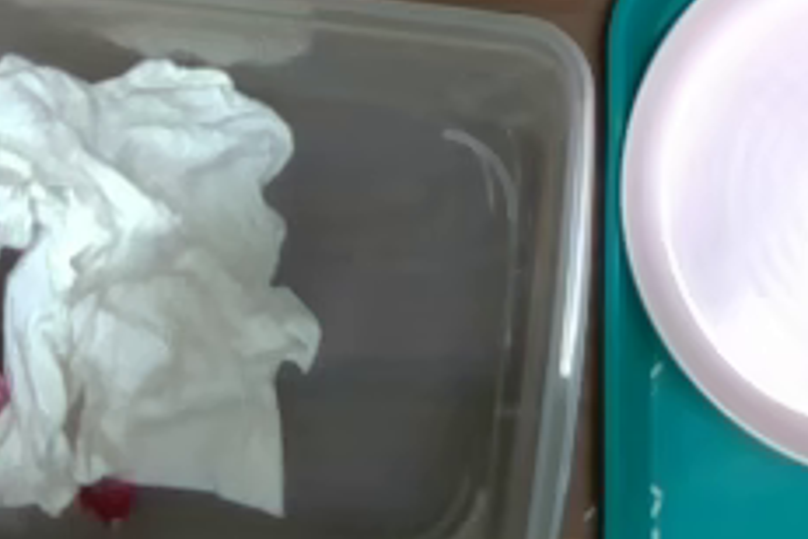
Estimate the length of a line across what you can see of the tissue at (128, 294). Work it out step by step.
Physical size ≈ 12.7 cm
Edge pixels: (113, 81), (143, 485)
Size in the image = sqrt((143 - 113)^2 + (485 - 81)^2) = 405 px
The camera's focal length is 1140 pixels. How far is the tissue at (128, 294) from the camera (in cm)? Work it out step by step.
Depth = focal length * physical size / size in the image = 1140 * 12.7 / 405 = 35.7 cm
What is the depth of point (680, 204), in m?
0.384
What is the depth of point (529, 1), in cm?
40.0
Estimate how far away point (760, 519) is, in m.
0.377
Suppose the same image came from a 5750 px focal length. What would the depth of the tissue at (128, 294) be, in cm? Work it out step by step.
Depth = focal length * physical size / size in the image = 5750 * 12.7 / 405 = 180.3 cm
